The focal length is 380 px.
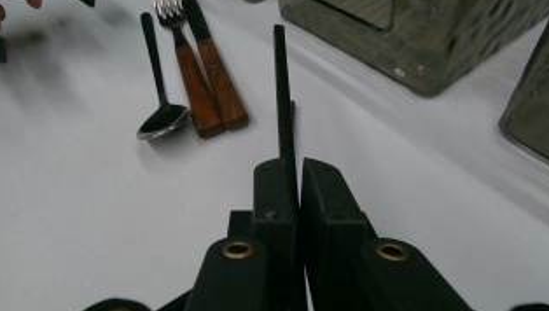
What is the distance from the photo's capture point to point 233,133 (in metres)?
0.236

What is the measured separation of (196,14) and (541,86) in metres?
0.258

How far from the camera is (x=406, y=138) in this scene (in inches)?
8.48

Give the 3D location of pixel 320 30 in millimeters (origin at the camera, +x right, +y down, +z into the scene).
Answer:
(33, -90, 277)

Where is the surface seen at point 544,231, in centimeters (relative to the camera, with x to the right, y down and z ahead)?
(12.0, 3.4, 17.4)

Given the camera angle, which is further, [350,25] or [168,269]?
[350,25]

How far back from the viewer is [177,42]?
301 mm

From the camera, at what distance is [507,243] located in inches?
6.78

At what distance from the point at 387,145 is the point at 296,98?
67 mm

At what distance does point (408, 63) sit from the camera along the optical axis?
0.228 m

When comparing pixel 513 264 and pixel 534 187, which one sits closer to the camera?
pixel 513 264

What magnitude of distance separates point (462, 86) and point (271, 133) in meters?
0.119

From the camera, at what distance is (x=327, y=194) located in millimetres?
82

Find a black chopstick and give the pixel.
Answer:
(282, 82)

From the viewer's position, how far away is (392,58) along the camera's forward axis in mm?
235

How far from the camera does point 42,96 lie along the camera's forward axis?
11.47 inches

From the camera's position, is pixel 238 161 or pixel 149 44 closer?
pixel 238 161

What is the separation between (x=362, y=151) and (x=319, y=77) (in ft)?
0.227
